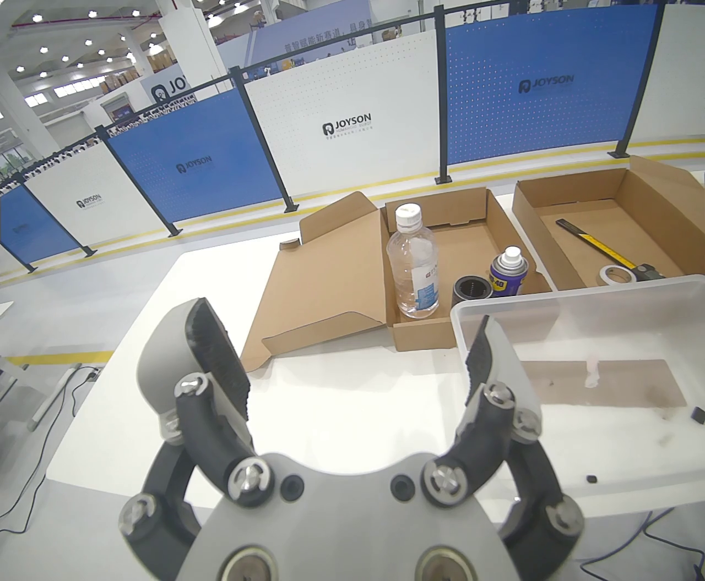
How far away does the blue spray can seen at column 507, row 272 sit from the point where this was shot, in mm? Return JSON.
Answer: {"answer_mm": 331}
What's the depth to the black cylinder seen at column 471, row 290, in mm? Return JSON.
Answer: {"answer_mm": 365}
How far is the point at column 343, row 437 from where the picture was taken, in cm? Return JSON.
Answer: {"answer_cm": 33.9}
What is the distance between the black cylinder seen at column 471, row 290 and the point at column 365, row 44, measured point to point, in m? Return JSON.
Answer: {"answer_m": 2.328}
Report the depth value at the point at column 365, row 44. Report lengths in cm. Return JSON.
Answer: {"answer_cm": 179.7}
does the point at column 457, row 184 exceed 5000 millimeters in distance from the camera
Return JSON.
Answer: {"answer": false}
